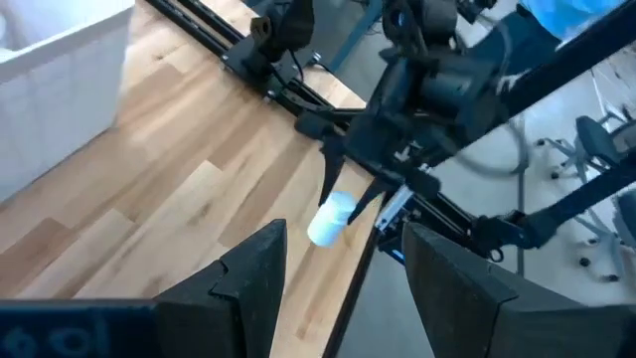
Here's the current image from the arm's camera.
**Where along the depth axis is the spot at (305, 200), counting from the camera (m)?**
0.582m

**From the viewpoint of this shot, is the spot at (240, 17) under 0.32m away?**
no

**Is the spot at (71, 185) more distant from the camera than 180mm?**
yes

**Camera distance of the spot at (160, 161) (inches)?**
19.2in

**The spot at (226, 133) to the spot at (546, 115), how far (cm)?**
414.5cm

